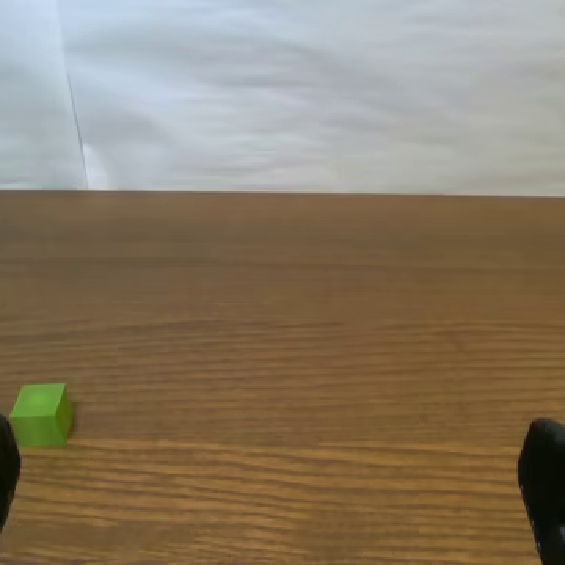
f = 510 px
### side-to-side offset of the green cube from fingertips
14 cm left

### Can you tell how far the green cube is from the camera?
29 cm

